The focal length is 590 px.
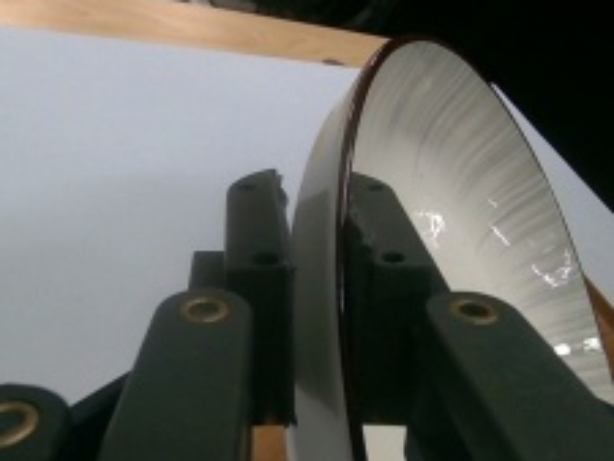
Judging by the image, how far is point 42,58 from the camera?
354 millimetres

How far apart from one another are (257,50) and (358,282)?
500 millimetres

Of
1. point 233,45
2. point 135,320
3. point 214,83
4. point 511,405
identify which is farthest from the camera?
point 233,45

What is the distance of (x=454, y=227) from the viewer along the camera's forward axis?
20.5cm

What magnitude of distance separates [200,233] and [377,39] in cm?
49.6

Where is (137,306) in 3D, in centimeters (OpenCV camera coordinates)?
(-7.9, 3.6, 27.2)

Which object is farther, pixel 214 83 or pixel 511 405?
pixel 214 83

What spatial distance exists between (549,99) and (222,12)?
105.2 cm

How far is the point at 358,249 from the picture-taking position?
3.63 inches

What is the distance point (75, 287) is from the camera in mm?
261

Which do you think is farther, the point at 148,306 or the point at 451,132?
the point at 148,306

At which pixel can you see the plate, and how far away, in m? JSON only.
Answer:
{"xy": [465, 184], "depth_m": 0.207}

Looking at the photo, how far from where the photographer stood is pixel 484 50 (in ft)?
4.932

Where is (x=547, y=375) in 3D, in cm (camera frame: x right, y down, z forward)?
(2.6, 1.6, 6.7)

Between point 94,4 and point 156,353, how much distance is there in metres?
0.469

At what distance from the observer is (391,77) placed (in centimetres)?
17.4

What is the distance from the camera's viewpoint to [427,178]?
198mm

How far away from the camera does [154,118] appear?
37.1 centimetres
